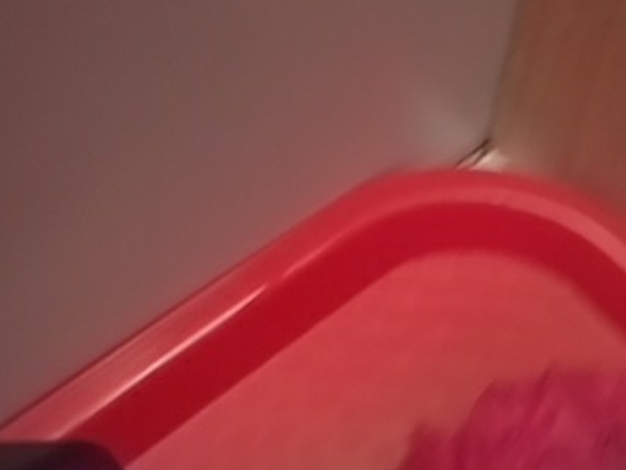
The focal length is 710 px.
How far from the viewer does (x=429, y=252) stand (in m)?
0.179

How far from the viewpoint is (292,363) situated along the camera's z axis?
0.168 metres

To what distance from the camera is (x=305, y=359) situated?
169 mm

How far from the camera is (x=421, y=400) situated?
0.528 feet
